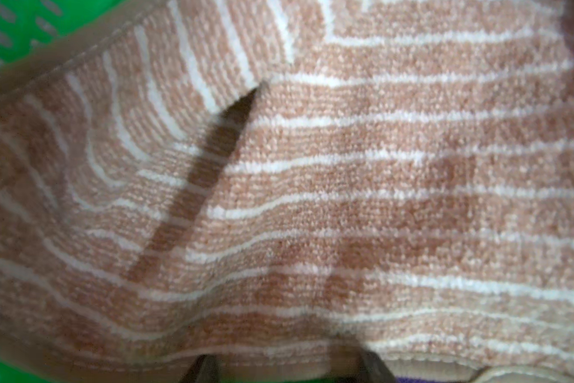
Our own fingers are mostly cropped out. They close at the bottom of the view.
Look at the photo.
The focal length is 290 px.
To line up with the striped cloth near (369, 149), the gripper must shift right.
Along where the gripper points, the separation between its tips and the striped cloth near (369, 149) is 1 inch.
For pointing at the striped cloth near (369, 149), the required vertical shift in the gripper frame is up.
